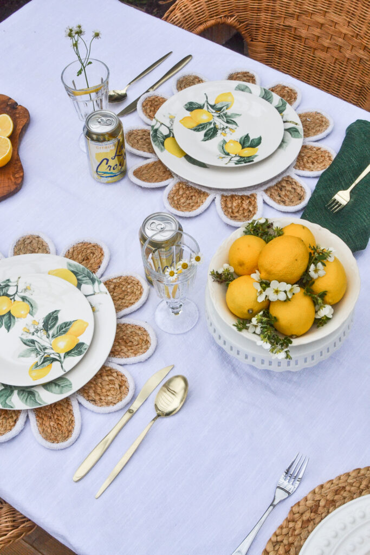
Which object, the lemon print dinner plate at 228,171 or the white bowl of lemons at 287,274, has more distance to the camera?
lemon print dinner plate
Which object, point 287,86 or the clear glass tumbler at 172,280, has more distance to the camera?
point 287,86
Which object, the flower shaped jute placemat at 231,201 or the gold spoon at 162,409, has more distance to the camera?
flower shaped jute placemat
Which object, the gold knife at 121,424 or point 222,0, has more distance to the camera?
point 222,0
